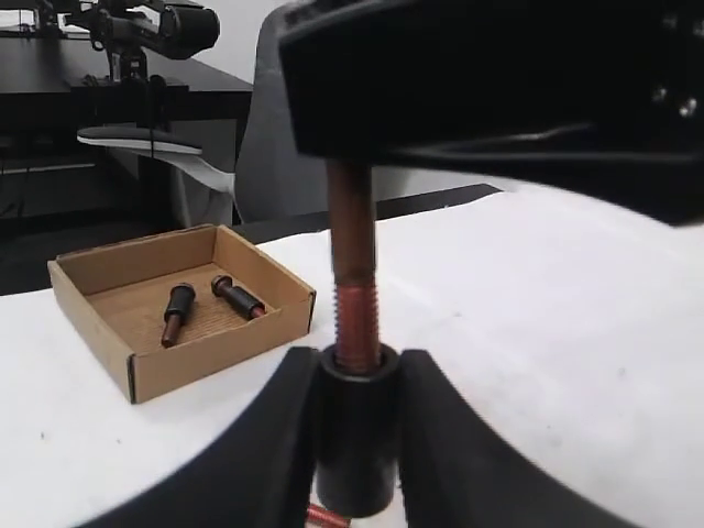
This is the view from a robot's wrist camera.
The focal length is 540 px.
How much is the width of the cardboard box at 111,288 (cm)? Approx. 16 cm.
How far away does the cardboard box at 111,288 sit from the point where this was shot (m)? Approx. 0.47 m.
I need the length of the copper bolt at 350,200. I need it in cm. Approx. 4 cm.
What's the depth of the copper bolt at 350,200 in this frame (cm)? Approx. 10 cm.
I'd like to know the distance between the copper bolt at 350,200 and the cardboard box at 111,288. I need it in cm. Approx. 44 cm.
